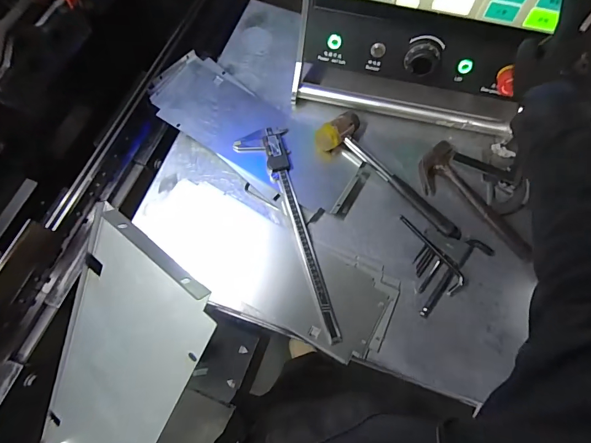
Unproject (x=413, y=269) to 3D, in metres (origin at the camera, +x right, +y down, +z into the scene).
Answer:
(0.210, 0.086, 0.640)

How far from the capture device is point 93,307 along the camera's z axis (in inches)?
13.41

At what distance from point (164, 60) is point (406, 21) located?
1.614 ft

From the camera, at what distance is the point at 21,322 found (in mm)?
618

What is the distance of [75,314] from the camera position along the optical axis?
355 millimetres

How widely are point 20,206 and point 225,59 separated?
0.57 m

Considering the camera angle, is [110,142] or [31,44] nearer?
[31,44]

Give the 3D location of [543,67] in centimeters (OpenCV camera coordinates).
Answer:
(31.9, -19.9, 46.3)

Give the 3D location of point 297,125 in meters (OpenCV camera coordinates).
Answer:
(0.004, -0.189, 0.705)

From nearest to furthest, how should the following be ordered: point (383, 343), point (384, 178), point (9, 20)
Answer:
1. point (9, 20)
2. point (383, 343)
3. point (384, 178)

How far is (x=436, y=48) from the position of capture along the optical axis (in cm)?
59.5

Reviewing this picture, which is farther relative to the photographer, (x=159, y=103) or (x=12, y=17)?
(x=159, y=103)

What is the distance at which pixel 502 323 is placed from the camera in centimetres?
62.0

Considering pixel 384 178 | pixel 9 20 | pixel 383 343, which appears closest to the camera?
pixel 9 20

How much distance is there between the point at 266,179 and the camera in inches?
26.47

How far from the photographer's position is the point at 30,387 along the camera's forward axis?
63.1cm

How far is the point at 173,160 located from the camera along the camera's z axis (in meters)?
0.69

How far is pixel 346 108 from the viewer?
28.97 inches

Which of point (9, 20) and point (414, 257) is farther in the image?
point (414, 257)

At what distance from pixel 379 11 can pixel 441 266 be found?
439 millimetres

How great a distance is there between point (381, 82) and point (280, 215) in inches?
15.98

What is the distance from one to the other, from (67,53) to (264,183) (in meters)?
0.35

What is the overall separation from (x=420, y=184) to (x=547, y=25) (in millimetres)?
307
